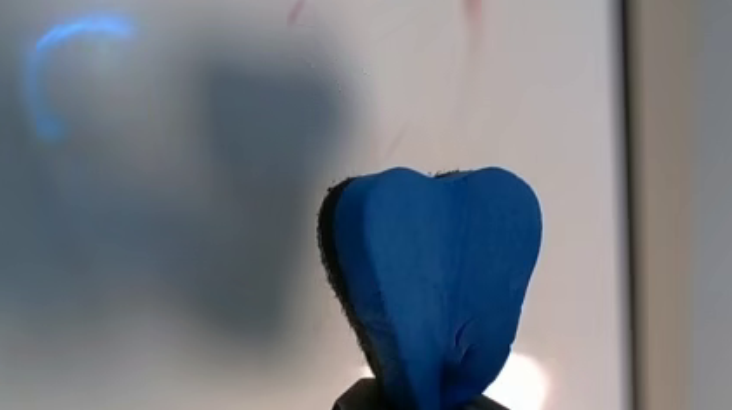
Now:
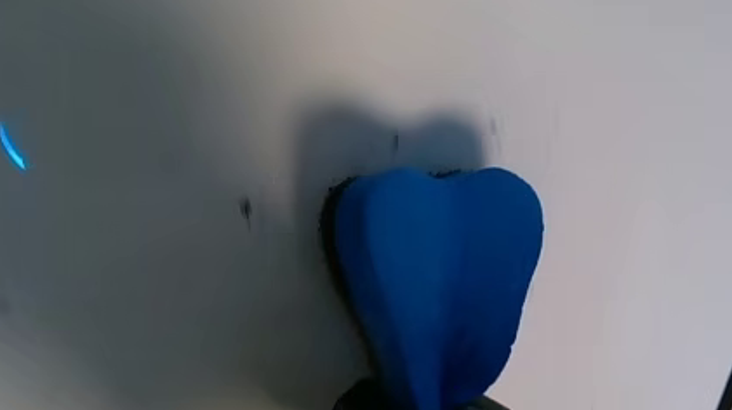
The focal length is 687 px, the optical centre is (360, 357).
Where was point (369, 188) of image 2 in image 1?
on the gripper
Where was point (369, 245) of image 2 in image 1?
on the gripper
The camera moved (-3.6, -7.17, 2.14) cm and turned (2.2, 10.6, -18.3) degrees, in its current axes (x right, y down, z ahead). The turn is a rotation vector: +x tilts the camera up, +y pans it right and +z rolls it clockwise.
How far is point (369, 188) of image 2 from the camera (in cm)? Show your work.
Match in image 1: it moves with the camera, so can't triangulate
Depth ≈ 10.0 cm
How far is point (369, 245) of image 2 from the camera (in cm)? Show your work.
Match in image 1: it moves with the camera, so can't triangulate
Depth ≈ 10.0 cm
